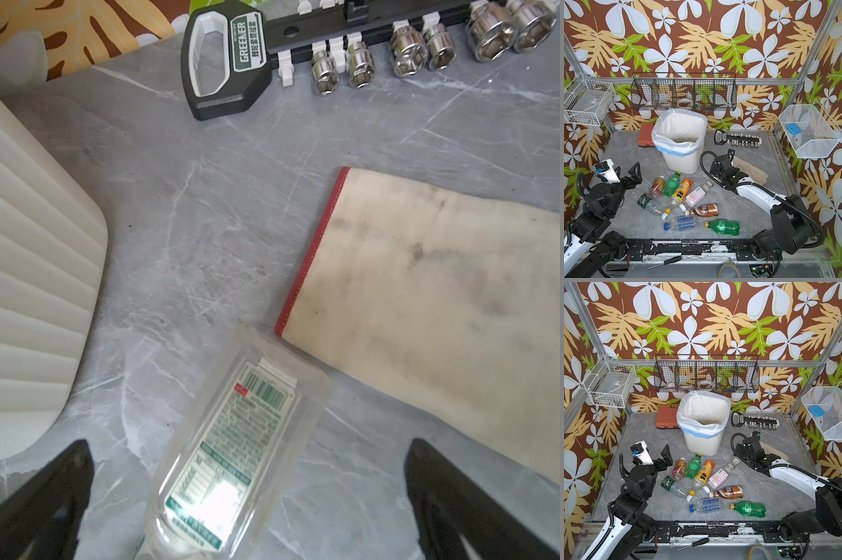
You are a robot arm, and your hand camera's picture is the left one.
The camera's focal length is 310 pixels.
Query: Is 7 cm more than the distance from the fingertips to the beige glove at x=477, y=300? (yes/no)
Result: No.
